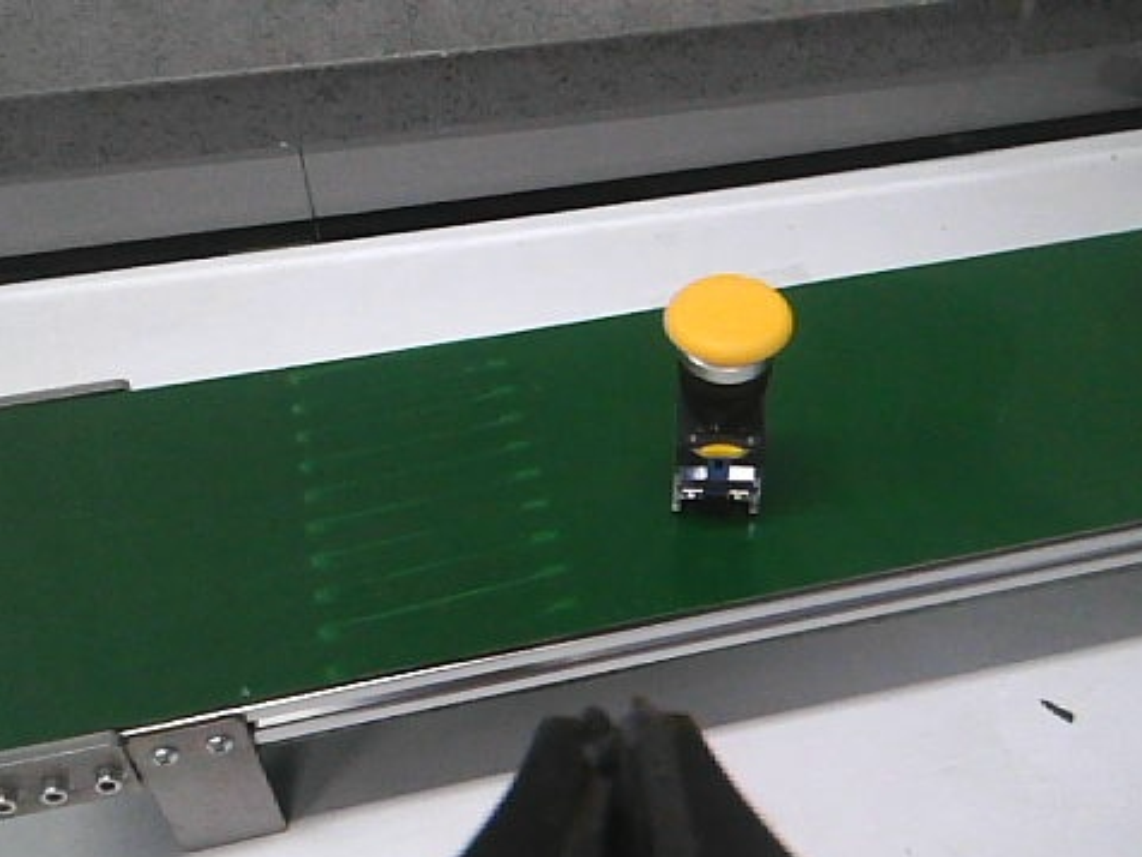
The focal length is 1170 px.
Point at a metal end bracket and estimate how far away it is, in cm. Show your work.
Position in the image: (207, 778)
Opposite edges: (157, 802), (260, 762)
Span in the image = sqrt((260 - 157)^2 + (802 - 762)^2) = 110 px
Physical span: about 3.4 cm
Depth = focal length * physical span / span in the image = 1170 * 3.4 / 110 = 36.2 cm
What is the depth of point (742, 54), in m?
0.58
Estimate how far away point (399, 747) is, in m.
0.41
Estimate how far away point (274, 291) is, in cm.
58.1
